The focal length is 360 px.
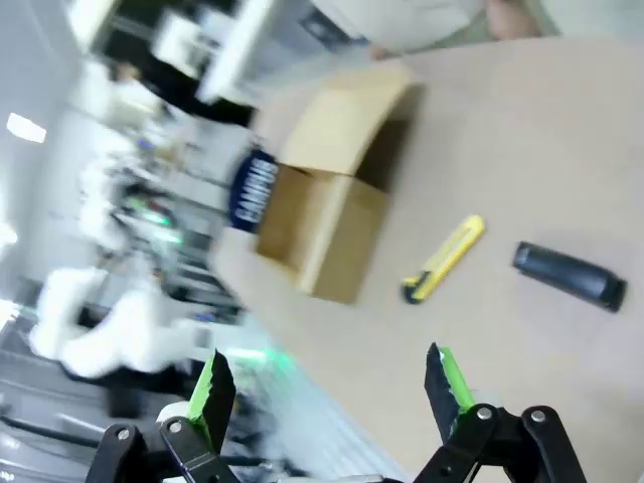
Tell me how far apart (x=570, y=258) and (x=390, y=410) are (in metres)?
0.302

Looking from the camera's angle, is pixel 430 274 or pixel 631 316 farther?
pixel 430 274

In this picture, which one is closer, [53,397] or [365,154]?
[365,154]

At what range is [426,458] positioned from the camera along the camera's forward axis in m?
0.386

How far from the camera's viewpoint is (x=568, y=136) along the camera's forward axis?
0.329 metres

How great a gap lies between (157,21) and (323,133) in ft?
20.040

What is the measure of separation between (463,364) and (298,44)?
150.27 inches

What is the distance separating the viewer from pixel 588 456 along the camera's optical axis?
234 millimetres

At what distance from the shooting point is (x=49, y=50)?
281.5 centimetres

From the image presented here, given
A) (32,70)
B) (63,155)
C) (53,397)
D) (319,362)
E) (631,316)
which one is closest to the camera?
(631,316)

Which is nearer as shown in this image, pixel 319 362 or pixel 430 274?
pixel 430 274

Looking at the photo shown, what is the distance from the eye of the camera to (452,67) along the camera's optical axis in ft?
1.628

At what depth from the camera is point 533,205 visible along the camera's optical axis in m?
0.356

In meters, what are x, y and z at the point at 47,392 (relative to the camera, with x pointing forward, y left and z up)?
(2.999, 3.042, -1.581)

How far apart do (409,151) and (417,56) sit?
0.197 metres

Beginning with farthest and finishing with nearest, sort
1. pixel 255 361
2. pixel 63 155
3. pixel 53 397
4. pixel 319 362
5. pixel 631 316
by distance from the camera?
pixel 63 155, pixel 53 397, pixel 255 361, pixel 319 362, pixel 631 316

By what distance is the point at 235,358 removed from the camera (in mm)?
994

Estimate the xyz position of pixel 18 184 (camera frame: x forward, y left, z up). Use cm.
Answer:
(336.3, 378.7, 81.8)

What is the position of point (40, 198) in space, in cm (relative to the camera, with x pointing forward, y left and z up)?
(443.5, 437.5, 80.0)

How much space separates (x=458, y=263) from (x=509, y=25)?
423mm

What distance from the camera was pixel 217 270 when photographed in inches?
43.69

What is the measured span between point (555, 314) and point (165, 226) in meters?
2.455

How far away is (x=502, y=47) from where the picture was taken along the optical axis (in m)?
0.424
